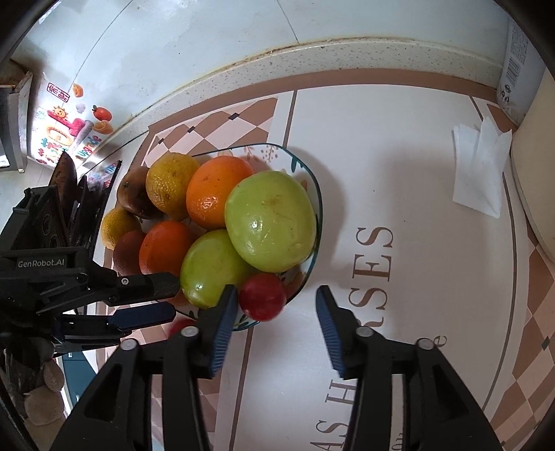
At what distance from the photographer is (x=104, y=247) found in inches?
12.67

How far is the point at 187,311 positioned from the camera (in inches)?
6.49

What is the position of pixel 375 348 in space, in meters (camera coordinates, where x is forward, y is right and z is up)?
(0.066, 0.037, -0.042)

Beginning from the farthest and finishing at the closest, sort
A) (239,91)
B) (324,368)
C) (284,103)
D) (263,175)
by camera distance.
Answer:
(239,91)
(284,103)
(324,368)
(263,175)

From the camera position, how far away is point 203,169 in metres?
0.159

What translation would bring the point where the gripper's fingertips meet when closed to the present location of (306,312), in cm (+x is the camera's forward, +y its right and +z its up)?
(2.6, 2.1, -2.1)

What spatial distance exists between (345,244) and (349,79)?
200 mm

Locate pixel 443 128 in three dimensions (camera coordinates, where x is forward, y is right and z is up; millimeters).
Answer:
(141, 162, 105)

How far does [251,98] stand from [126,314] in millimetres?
292

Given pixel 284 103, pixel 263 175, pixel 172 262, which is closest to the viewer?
pixel 263 175

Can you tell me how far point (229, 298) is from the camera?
0.106 m

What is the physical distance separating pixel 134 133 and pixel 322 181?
46.7 cm

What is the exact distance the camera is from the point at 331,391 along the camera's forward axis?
0.424 ft

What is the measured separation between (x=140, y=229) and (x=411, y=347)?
0.907ft

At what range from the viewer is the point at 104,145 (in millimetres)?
429

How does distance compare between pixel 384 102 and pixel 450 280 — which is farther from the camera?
pixel 384 102

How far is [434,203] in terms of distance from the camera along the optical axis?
13.5 cm

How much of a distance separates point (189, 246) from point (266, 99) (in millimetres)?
207

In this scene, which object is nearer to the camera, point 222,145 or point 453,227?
point 453,227

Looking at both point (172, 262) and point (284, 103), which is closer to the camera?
point (172, 262)

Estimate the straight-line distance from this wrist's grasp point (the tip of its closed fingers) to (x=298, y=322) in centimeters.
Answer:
4.2

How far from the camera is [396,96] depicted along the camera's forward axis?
0.169 metres

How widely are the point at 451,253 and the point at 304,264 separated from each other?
0.114m

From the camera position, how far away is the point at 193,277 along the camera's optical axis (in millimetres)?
134

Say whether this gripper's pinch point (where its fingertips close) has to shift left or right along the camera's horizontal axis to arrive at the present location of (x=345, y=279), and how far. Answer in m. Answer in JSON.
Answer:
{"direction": "right", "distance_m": 0.050}

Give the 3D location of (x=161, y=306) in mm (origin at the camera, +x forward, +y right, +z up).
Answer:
(162, -101, -62)

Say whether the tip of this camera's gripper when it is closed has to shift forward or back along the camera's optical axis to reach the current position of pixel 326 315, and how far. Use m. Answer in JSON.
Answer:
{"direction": "back", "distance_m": 0.031}
